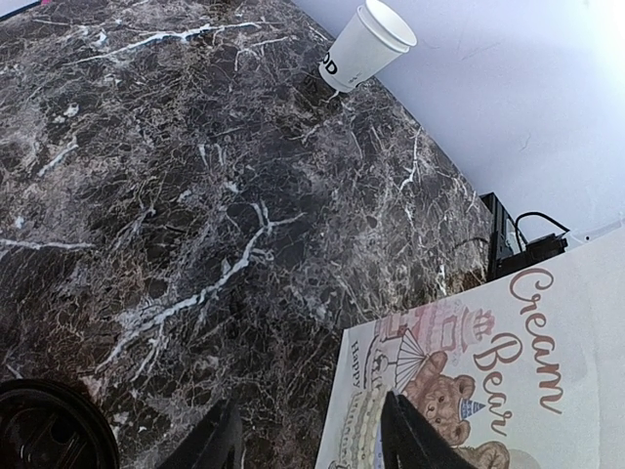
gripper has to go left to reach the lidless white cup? nope
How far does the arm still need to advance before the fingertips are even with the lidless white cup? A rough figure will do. 36 centimetres
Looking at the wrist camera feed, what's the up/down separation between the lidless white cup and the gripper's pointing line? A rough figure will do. up by 17 centimetres
